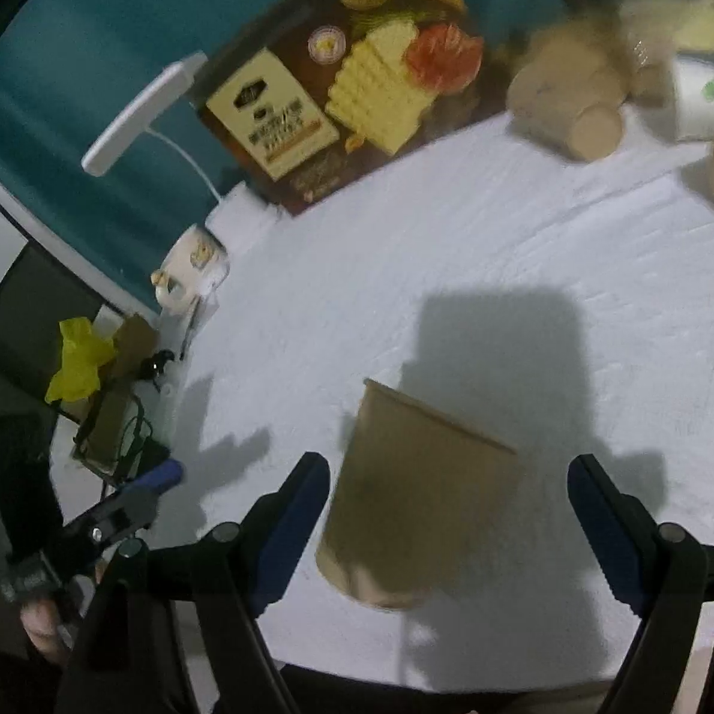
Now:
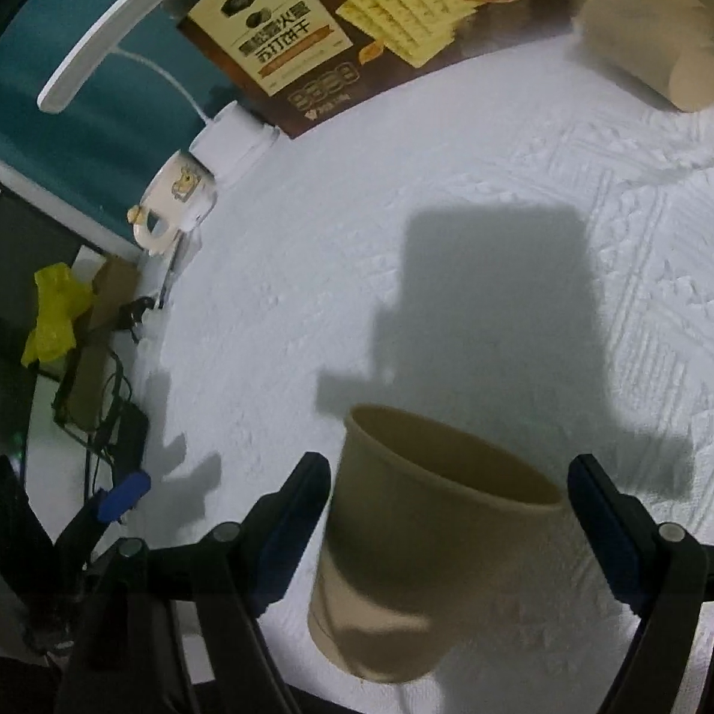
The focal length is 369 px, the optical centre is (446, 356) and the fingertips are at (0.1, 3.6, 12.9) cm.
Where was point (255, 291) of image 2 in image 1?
[267, 339]
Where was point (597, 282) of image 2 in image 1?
[514, 298]
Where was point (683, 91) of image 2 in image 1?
[584, 143]
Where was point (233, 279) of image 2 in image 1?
[247, 332]
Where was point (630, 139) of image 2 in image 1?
[546, 190]
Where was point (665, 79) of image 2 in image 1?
[568, 137]
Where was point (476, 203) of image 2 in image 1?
[433, 257]
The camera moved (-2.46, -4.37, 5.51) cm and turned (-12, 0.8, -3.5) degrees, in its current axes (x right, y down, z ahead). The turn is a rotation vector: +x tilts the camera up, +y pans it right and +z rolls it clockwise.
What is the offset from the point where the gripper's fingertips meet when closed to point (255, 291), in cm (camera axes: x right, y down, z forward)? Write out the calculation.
Match in image 1: (267, 339)
Lens distortion: too large to triangulate
Depth: about 25.3 cm
Right of the camera: about -14.6 cm
Down from the camera: about -5.0 cm
From the fingertips = (right, down, depth) - fingertips = (-14.6, -5.0, 25.3) - (0.1, 3.6, 12.9) = (-14.7, -8.6, 12.4) cm
If I closed now, would that point be between the fingertips? no
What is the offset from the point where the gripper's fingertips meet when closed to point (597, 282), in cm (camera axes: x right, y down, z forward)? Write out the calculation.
Match in image 1: (514, 298)
Lens distortion: too large to triangulate
Depth: about 14.8 cm
Right of the camera: about 6.5 cm
Down from the camera: about -3.2 cm
From the fingertips = (right, down, depth) - fingertips = (6.5, -3.2, 14.8) - (0.1, 3.6, 12.9) = (6.4, -6.8, 1.9) cm
If I closed now, would that point be between the fingertips? no
